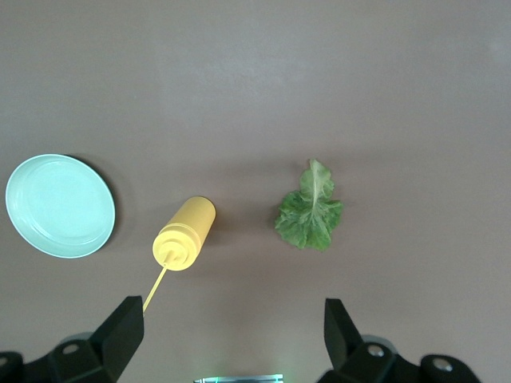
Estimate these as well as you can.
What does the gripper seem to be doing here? It seems to be positioned above some items on a surface, perhaps to pick one up, but the exact task isn't clear.
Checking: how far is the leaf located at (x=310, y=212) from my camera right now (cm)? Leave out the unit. 55.4
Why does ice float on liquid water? Ice floats because it is less dense than liquid water.
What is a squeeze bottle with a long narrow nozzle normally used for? It is normally used for dispensing sauces or other liquids.
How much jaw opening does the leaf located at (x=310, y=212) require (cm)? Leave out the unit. 10.9
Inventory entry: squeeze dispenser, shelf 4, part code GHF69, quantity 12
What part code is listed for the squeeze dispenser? The part code listed is GHF69.
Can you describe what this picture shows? A few objects, including a pale turquoise plate, a yellow squeeze bottle and a green leaf, lie on a plain grey-brown surface, with dark gripper fingers at the bottom edge.
